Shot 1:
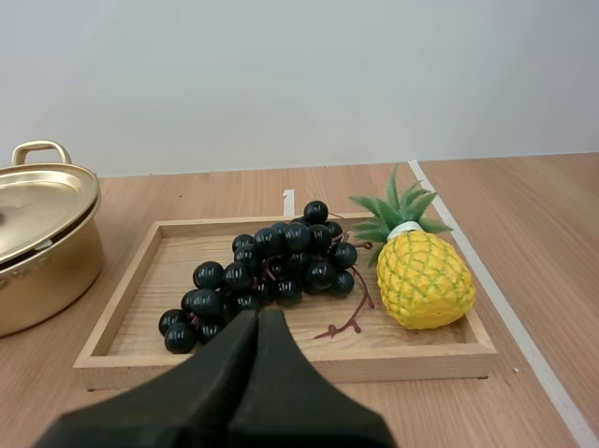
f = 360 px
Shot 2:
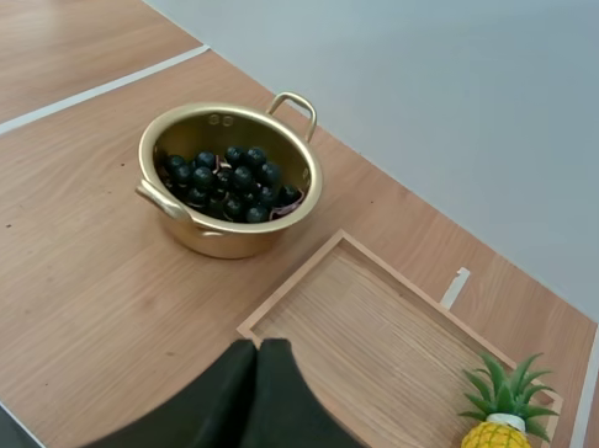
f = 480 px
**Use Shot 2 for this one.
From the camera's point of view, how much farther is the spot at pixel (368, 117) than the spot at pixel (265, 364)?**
0.473 m

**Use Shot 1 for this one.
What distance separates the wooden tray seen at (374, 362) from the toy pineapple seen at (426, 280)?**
0.060 m

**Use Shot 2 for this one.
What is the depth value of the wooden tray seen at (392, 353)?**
0.425 m

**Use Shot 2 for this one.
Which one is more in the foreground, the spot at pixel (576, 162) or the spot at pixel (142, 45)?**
the spot at pixel (576, 162)

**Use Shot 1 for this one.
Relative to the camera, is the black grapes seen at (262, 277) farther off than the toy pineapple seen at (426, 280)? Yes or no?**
yes

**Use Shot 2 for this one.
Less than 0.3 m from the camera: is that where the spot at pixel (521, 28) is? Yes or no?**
no

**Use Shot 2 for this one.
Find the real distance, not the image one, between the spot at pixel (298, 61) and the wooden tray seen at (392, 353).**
0.368 m

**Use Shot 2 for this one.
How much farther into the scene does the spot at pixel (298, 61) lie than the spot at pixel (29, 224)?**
0.175 m

